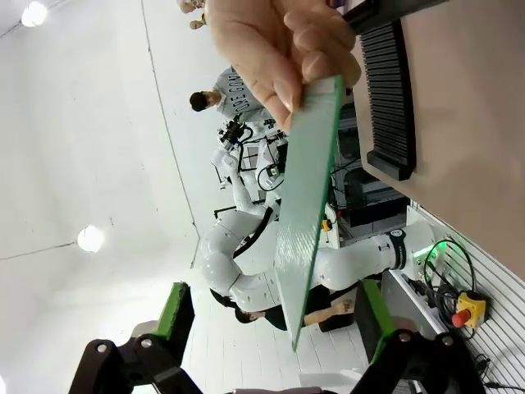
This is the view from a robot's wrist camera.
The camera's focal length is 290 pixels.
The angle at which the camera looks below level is 2 degrees.
